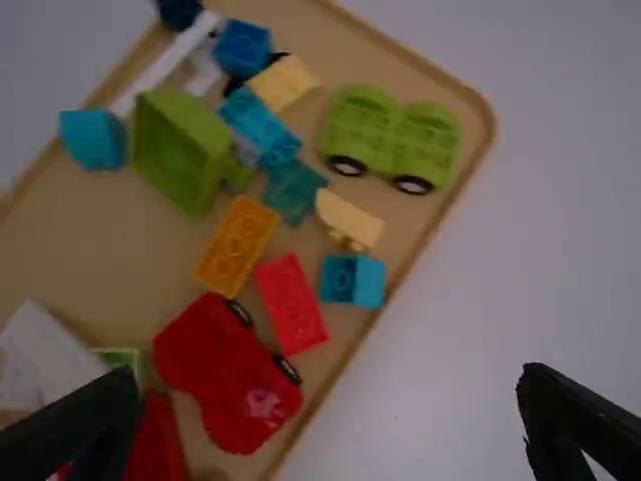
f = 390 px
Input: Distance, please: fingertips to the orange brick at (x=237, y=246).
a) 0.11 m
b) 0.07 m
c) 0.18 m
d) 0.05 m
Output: c)
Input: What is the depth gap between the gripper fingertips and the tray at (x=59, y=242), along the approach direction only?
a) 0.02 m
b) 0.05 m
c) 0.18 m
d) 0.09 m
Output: c)
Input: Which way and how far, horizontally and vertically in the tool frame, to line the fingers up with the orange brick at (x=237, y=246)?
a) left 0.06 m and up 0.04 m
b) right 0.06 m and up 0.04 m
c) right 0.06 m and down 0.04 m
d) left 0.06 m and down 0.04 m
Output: d)
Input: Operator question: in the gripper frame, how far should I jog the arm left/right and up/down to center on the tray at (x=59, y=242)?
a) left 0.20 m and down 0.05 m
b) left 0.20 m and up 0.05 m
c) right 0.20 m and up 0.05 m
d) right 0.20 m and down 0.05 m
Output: a)
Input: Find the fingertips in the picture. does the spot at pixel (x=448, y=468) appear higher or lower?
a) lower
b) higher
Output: a)
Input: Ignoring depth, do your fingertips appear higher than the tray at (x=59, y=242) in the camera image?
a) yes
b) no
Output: b)
